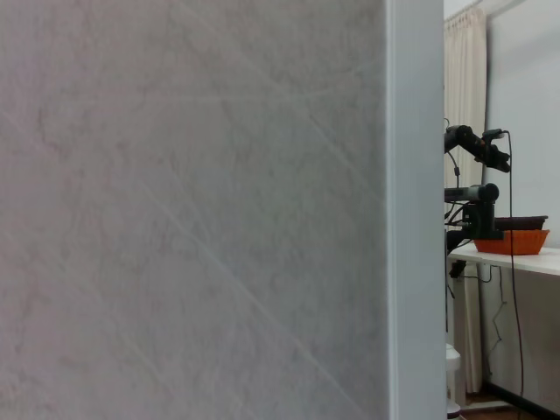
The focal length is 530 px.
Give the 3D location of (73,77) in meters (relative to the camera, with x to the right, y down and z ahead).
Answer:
(-0.176, -0.111, 0.444)

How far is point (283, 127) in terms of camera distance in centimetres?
48.6

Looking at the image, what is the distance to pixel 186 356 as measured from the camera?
46.9 cm

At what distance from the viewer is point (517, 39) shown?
252.6 cm

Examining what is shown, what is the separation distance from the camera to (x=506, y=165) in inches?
70.19

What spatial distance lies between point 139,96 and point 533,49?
7.966 feet

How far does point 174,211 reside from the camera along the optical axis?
461 mm

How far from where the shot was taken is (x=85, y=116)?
1.459ft

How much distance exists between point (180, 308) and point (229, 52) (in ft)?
0.756

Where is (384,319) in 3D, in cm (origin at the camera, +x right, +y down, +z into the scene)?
(9.6, 10.6, 51.7)

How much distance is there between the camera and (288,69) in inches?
19.15

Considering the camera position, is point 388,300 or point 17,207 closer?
point 17,207

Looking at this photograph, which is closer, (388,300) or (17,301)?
(17,301)

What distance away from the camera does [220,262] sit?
47.2cm

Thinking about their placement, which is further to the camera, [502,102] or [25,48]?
[502,102]

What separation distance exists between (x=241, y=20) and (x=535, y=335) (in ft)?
8.004

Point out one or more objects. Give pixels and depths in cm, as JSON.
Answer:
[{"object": "orange tray", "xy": [519, 242], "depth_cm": 199.8}, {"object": "grey wall", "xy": [192, 211], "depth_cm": 46.5}]

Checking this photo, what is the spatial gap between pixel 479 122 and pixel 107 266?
2557 millimetres
